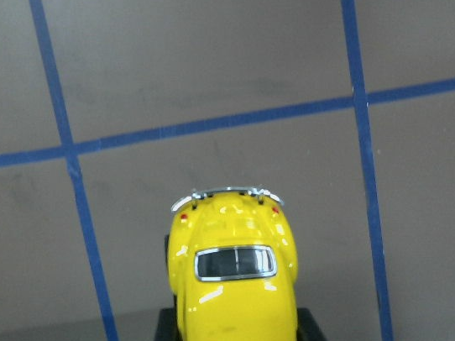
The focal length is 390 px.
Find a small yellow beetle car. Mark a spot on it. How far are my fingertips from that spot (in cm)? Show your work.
Where the fingertips would meet: at (234, 330), depth ≈ 16.0 cm
Small yellow beetle car: at (232, 254), depth ≈ 12.8 cm
Ahead = object depth − fingertip depth = 12.8 − 16.0 = -3.2 cm
Right of the fingertips ≈ -0.3 cm
Down from the fingertips ≈ -3.6 cm
Straight-line distance = √(ahead² + right² + down²) = √((-3.2)² + (-0.3)² + (-3.6)²) = 4.8 cm
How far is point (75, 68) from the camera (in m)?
0.313
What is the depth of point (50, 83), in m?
0.315
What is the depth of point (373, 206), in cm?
32.3
